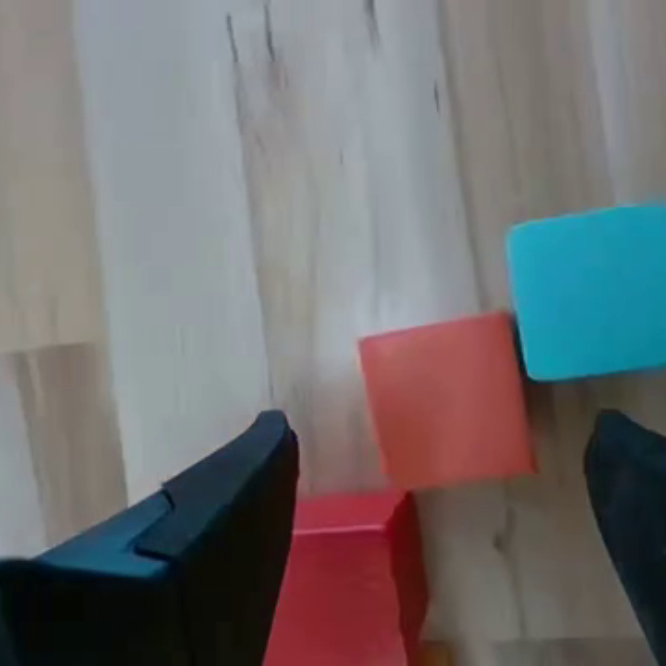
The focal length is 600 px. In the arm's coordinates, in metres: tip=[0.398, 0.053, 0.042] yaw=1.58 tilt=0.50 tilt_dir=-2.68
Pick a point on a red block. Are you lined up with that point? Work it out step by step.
Red block: at (443, 380)
Going straight down, the gripper lands at: (446, 438)
Offset right in the image ≈ -0.001 m
Offset up in the image ≈ 0.012 m
Image right, in the arm's axes = (cos(yaw), sin(yaw)) = (cos(1.58), sin(1.58)) = (-0.009, 1.000)
Image up, in the arm's axes = (-sin(yaw), cos(yaw)) = (-1.000, -0.009)
Move = offset right · image right + offset up · image up = -0.001 · (-0.009, 1.000) + 0.012 · (-1.000, -0.009) = (-0.012, -0.001) m
New position = tip + move = (0.398, 0.053) + (-0.012, -0.001) = (0.386, 0.052) m
Distance to move = √((-0.012)² + (-0.001)²) = 0.012 m
Lined up (within 0.02 m)? 0.012 < 0.02, so yes
